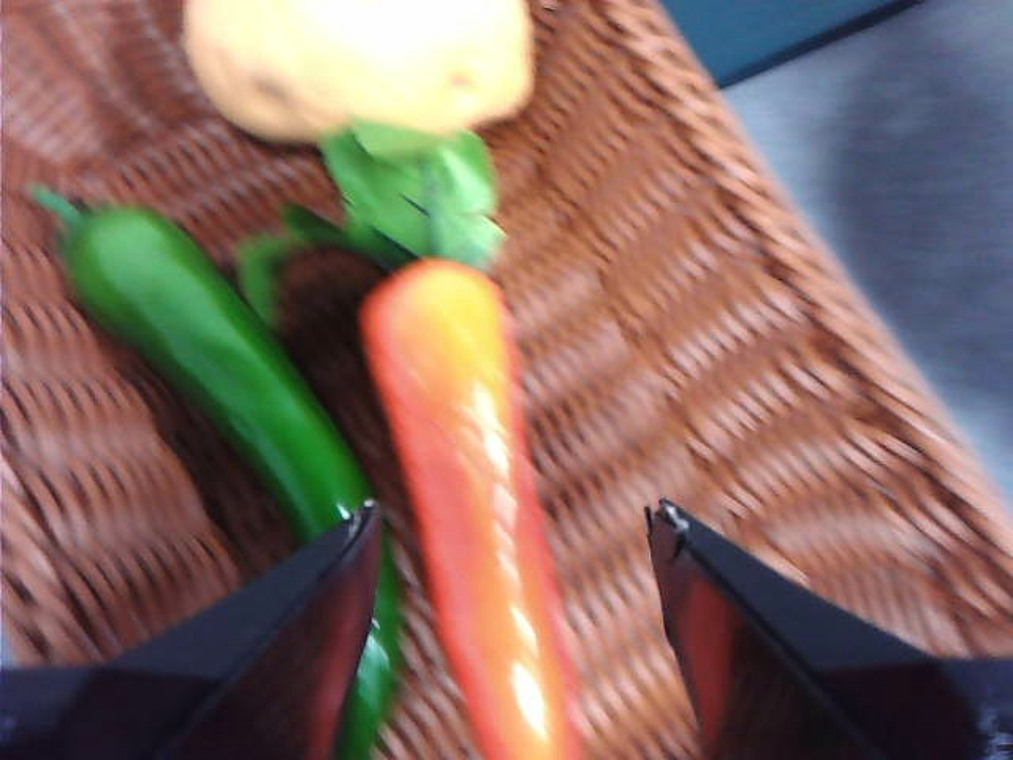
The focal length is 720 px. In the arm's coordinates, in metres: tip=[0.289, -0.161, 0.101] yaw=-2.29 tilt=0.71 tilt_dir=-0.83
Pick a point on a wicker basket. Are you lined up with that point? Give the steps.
Wicker basket: at (713, 429)
Going straight down, the gripper lands at: (503, 578)
Offset right in the picture ≈ 0.063 m
Offset up in the picture ≈ 0.043 m
Picture right, in the arm's axes = (cos(yaw), sin(yaw)) = (cos(-2.29), sin(-2.29)) = (-0.659, -0.752)
Picture up, in the arm's axes = (-sin(yaw), cos(yaw)) = (0.752, -0.659)
Move = offset right * picture right + offset up * picture up = 0.063 * (-0.659, -0.752) + 0.043 * (0.752, -0.659) = (-0.009, -0.076) m
Goal = tip + move = (0.289, -0.161) + (-0.009, -0.076) = (0.280, -0.237) m
Distance to move = sqrt((-0.009)^2 + (-0.076)^2) = 0.077 m
Lined up (within 0.02 m)? 0.077 >= 0.02, so no
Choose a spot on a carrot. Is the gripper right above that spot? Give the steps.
Carrot: at (467, 493)
Going straight down, the gripper lands at: (503, 578)
Offset right in the picture ≈ -0.009 m
Offset up in the picture ≈ 0.019 m
Picture right, in the arm's axes = (cos(yaw), sin(yaw)) = (cos(-2.29), sin(-2.29)) = (-0.659, -0.752)
Picture up, in the arm's axes = (-sin(yaw), cos(yaw)) = (0.752, -0.659)
Move = offset right * picture right + offset up * picture up = -0.009 * (-0.659, -0.752) + 0.019 * (0.752, -0.659) = (0.020, -0.006) m
Goal = tip + move = (0.289, -0.161) + (0.020, -0.006) = (0.309, -0.167) m
Distance to move = sqrt(0.020^2 + (-0.006)^2) = 0.021 m
Lined up (within 0.02 m)? 0.021 >= 0.02, so no
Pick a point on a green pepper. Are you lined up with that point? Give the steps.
Green pepper: at (208, 364)
Going straight down, the gripper lands at: (503, 578)
Offset right in the picture ≈ -0.074 m
Offset up in the picture ≈ 0.051 m
Picture right, in the arm's axes = (cos(yaw), sin(yaw)) = (cos(-2.29), sin(-2.29)) = (-0.659, -0.752)
Picture up, in the arm's axes = (-sin(yaw), cos(yaw)) = (0.752, -0.659)
Move = offset right * picture right + offset up * picture up = -0.074 * (-0.659, -0.752) + 0.051 * (0.752, -0.659) = (0.087, 0.022) m
Goal = tip + move = (0.289, -0.161) + (0.087, 0.022) = (0.376, -0.139) m
Distance to move = sqrt(0.087^2 + 0.022^2) = 0.090 m
Lined up (within 0.02 m)? 0.090 >= 0.02, so no
